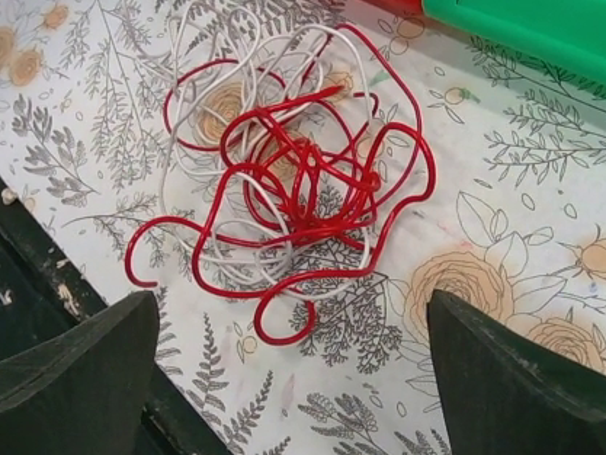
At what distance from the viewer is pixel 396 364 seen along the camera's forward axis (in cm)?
22.3

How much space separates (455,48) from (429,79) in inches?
0.69

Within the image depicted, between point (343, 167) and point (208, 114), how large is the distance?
86 mm

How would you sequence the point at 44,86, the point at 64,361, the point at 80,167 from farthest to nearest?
1. the point at 44,86
2. the point at 80,167
3. the point at 64,361

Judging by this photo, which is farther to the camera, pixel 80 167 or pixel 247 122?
pixel 80 167

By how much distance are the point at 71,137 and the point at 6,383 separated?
279mm

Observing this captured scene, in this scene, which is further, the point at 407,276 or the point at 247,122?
the point at 247,122

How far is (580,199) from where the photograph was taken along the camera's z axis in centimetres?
21.4

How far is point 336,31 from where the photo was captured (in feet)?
0.924

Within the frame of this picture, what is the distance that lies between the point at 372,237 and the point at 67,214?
0.180 meters

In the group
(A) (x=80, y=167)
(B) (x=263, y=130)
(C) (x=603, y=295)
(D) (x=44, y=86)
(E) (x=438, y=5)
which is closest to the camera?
(C) (x=603, y=295)

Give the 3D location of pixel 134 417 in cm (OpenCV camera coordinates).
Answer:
(-3.8, 4.3, 12.7)

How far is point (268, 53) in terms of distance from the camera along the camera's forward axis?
295 mm

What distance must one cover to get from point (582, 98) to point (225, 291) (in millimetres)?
168

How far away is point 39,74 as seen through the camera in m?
0.366

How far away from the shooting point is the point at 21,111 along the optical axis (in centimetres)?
36.4

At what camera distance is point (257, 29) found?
30.2cm

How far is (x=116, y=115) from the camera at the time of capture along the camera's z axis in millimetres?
327

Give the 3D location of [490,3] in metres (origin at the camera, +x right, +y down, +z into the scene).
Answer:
(0.069, -0.082, 0.210)

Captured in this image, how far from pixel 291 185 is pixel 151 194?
8.1 cm

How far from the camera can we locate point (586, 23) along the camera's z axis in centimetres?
19.2

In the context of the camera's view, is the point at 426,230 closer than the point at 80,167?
Yes

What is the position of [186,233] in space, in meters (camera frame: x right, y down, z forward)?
(-0.057, 0.003, 0.282)
